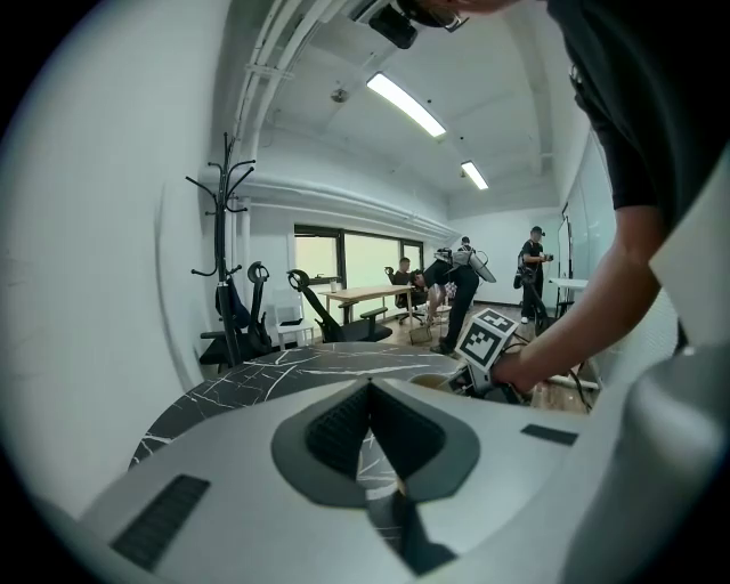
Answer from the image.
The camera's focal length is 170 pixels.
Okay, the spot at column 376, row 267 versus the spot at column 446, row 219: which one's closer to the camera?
spot at column 376, row 267
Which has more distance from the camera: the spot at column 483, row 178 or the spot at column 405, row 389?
spot at column 483, row 178
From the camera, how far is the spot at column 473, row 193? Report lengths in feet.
12.8
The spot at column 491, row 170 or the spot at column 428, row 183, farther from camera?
spot at column 428, row 183
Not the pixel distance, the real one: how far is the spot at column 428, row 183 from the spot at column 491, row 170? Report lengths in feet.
5.2
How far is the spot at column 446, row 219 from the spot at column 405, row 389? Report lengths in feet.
18.7
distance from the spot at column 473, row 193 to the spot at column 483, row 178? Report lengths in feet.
5.3
